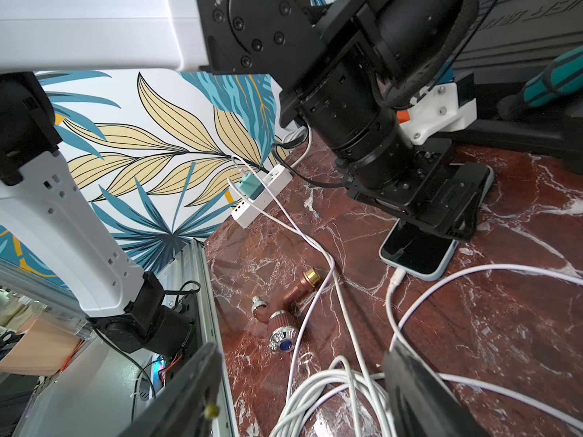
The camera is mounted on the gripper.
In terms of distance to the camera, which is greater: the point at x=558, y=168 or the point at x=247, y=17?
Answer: the point at x=558, y=168
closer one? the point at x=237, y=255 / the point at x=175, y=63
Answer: the point at x=175, y=63
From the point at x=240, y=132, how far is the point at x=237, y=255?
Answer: 31.3 centimetres
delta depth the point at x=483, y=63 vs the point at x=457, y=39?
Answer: 13.6 centimetres
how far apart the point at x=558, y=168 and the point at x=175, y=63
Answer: 35.8 centimetres
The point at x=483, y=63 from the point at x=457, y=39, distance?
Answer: 19.9 centimetres
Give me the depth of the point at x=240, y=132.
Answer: 64.9 centimetres
